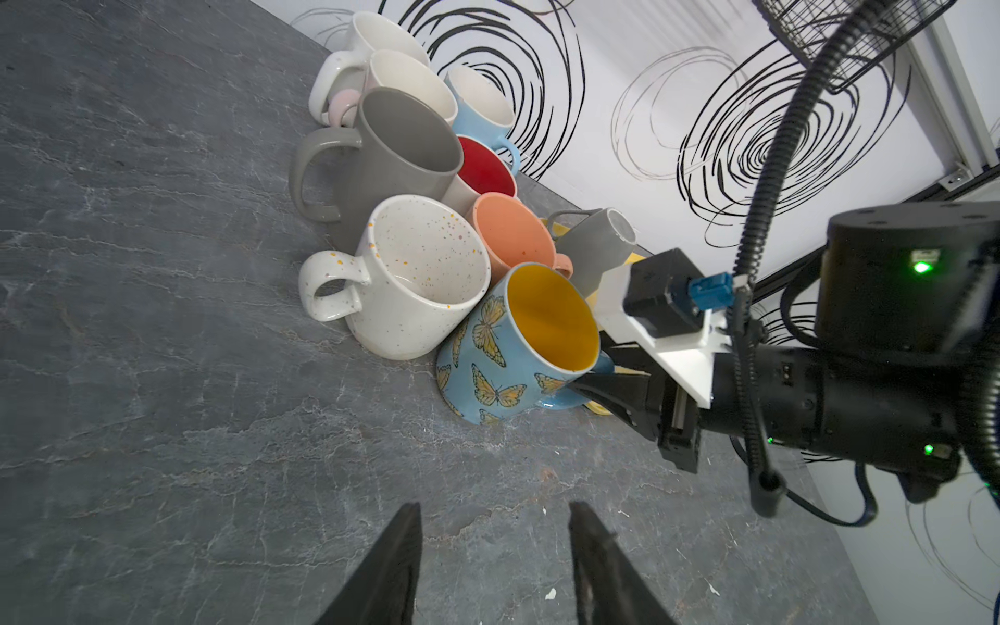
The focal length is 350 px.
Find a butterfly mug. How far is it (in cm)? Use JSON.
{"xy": [487, 367], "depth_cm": 24.5}
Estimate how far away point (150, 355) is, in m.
0.205
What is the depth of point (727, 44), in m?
0.479
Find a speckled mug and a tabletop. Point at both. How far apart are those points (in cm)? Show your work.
Speckled mug: pixel (422, 282), depth ≈ 31.9 cm
Tabletop: pixel (216, 433), depth ≈ 20.5 cm
Difference across the image ≈ 13.5 cm
Depth difference = 31.9 - 20.5 = 11.4 cm
Straight-line distance = √(difference across the image² + depth difference²) = √(13.5² + 11.4²) = 17.7 cm
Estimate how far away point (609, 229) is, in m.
0.400
